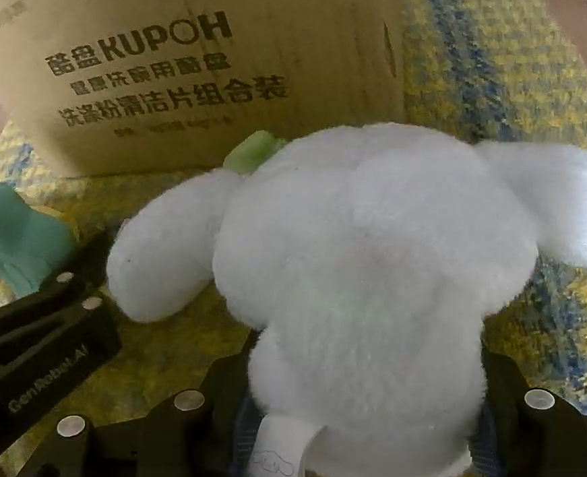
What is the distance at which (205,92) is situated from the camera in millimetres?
176

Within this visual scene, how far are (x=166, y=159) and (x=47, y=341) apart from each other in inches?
5.34

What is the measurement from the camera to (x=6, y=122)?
1.196 feet

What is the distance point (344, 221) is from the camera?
0.08 metres

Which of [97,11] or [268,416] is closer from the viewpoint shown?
[268,416]

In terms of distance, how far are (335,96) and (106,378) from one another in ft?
0.54

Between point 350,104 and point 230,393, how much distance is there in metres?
0.13

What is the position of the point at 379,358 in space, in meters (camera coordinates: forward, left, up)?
(0.069, -0.014, -0.021)

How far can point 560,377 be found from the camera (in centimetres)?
12.5

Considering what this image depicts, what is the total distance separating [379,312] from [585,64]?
0.836 ft

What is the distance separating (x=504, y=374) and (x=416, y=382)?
0.089 ft

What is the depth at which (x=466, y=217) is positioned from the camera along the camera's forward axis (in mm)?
81

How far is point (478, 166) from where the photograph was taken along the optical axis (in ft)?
0.29

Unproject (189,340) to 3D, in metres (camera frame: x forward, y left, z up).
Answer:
(0.175, 0.046, -0.044)

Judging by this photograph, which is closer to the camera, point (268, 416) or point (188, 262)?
point (268, 416)

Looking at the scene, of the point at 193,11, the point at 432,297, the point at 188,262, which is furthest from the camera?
the point at 193,11

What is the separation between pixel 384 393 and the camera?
0.225 ft

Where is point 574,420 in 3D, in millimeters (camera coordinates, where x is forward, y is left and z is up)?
(60, -51, -36)

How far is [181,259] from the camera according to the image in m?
0.12

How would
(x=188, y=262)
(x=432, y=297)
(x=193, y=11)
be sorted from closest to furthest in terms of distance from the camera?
(x=432, y=297) → (x=188, y=262) → (x=193, y=11)

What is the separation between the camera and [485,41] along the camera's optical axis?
9.36 inches

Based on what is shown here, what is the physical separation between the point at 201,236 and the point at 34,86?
15.7cm

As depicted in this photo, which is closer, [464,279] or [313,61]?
[464,279]
